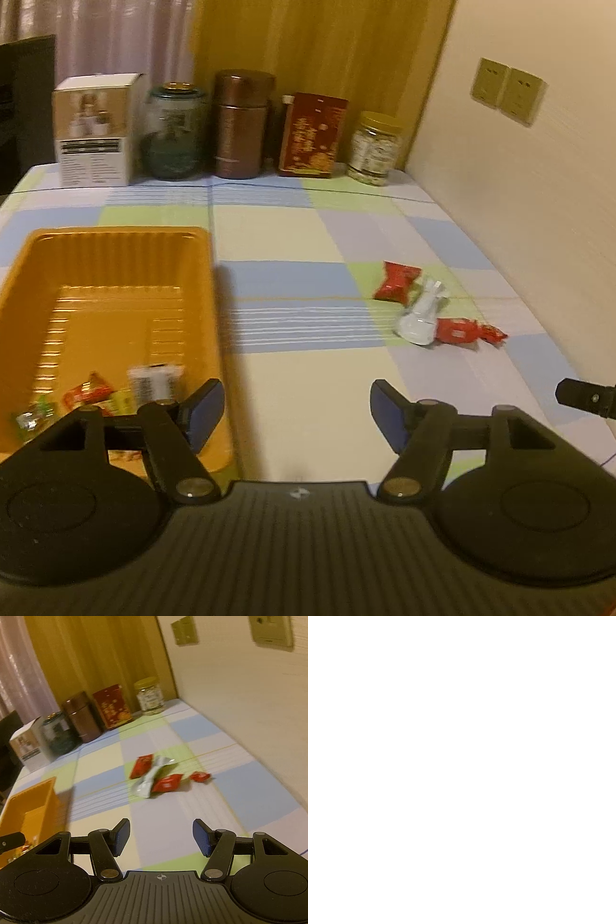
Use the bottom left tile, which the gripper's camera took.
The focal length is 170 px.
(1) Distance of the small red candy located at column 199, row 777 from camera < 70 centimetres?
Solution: yes
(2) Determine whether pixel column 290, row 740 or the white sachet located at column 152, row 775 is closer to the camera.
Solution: pixel column 290, row 740
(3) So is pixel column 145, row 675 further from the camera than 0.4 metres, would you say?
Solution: yes
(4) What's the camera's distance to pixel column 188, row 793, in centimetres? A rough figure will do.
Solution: 35 centimetres
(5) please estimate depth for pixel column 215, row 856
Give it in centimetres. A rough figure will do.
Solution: 6 centimetres
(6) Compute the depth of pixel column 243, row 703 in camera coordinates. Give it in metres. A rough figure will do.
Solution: 0.33 metres
